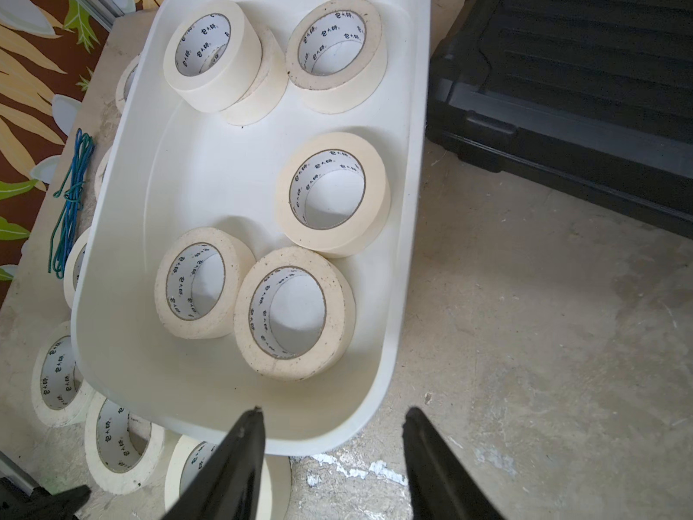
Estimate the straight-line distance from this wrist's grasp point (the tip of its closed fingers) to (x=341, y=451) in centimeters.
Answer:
20.9

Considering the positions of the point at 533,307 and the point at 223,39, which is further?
the point at 223,39

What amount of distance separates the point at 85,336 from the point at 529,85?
433mm

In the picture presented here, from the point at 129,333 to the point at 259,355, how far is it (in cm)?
16.7

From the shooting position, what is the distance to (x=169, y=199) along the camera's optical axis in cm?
36.3

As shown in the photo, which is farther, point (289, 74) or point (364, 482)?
point (289, 74)

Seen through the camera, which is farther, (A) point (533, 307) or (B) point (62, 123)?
(B) point (62, 123)

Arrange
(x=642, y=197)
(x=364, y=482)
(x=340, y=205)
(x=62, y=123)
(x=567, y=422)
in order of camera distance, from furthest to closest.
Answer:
(x=62, y=123), (x=340, y=205), (x=364, y=482), (x=567, y=422), (x=642, y=197)

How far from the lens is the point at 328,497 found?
0.265m

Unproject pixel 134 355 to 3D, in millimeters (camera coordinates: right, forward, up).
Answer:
(-228, 299, -95)

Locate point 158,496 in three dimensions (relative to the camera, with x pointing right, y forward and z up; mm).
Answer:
(-208, 310, -244)

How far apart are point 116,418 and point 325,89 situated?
424 millimetres

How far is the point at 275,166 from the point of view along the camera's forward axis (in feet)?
1.162

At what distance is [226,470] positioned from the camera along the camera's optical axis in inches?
2.65

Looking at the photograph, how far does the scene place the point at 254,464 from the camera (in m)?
0.085

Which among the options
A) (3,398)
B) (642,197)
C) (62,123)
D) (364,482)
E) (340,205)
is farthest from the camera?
(62,123)

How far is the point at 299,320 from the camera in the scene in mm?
304

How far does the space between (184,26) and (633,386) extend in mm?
556

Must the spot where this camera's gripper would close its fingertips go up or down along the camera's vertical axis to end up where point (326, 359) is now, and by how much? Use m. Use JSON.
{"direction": "down", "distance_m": 0.029}

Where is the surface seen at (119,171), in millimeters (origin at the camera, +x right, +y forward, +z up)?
(-254, 310, 92)

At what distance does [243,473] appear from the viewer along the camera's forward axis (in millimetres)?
75

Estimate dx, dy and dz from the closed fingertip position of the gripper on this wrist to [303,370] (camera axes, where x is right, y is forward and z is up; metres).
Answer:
(-0.033, 0.159, -0.040)

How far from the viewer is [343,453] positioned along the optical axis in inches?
10.61

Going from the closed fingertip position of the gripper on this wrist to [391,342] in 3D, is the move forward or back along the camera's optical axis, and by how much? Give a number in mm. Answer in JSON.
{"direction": "forward", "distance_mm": 94}

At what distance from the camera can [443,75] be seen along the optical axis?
0.778ft

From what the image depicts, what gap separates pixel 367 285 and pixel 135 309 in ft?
0.884

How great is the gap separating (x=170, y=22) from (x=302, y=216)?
0.946ft
